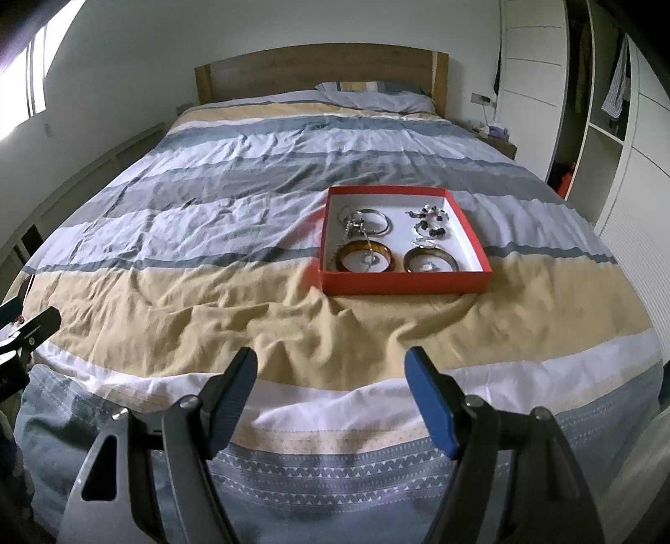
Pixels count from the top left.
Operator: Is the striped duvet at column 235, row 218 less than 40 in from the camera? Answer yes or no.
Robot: yes
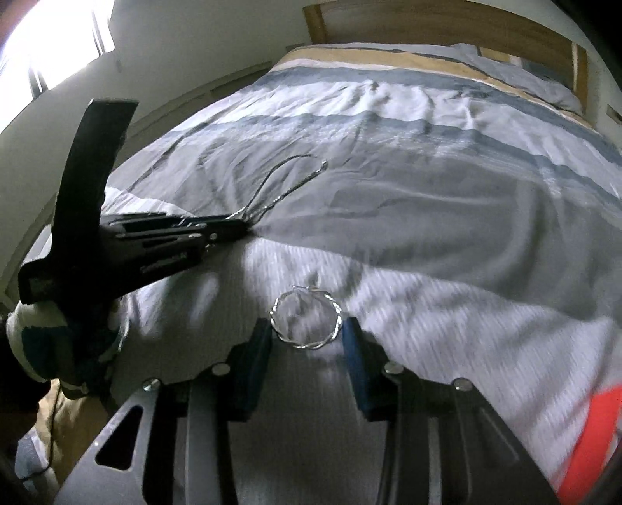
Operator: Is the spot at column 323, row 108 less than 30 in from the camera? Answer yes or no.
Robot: yes
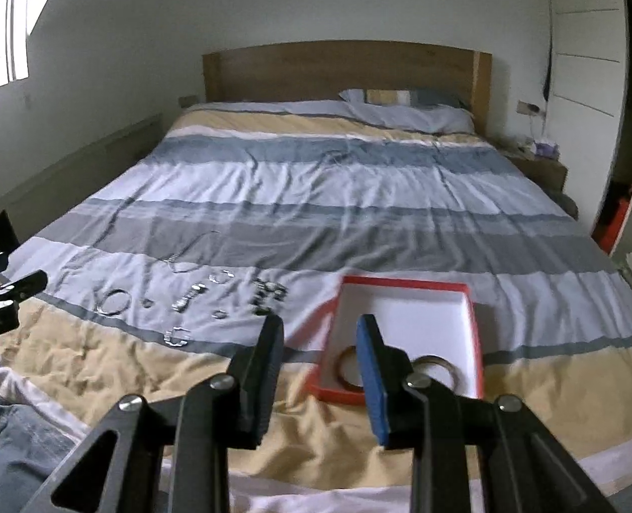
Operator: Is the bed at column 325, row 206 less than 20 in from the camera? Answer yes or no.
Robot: no
